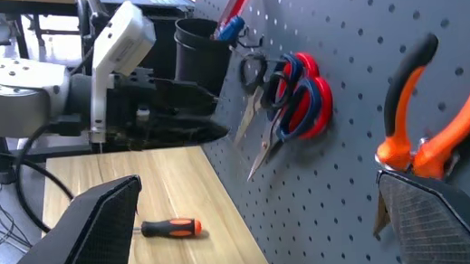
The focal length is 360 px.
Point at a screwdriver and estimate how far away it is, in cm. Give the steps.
Location: (177, 227)
Opposite edges: (140, 227), (201, 227)
Span in pixels = 201 - 140 = 61 px
True span: about 8.4 cm
Distance = focal length * true span / span in pixels = 360 * 8.4 / 61 = 49.6 cm
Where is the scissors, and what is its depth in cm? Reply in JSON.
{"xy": [282, 131], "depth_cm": 37.4}
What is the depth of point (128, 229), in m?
0.095
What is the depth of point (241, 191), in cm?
54.9
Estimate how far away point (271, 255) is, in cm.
47.0
